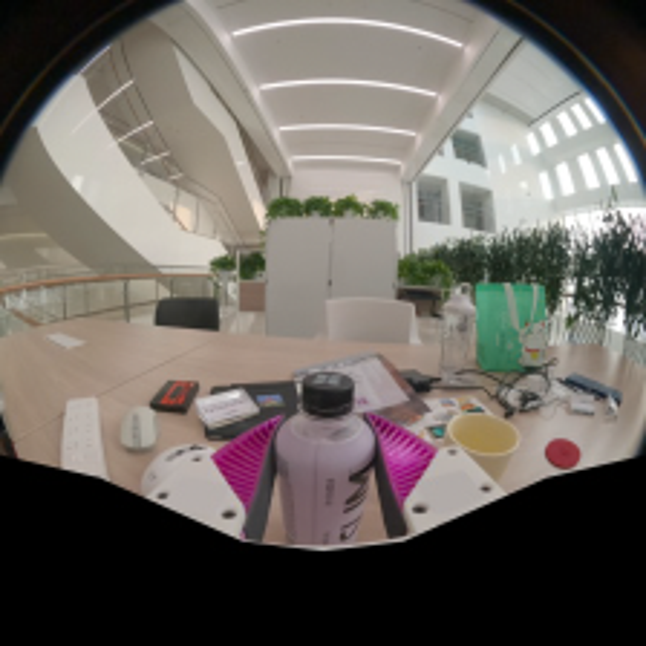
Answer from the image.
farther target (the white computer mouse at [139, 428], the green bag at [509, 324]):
the green bag
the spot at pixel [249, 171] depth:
19ft
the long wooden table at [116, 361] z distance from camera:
2ft
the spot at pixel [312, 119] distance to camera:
17ft
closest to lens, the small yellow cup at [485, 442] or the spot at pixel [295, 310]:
the small yellow cup at [485, 442]
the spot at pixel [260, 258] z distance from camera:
10ft
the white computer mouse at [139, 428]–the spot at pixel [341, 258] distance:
9ft
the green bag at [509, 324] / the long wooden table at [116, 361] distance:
4ft
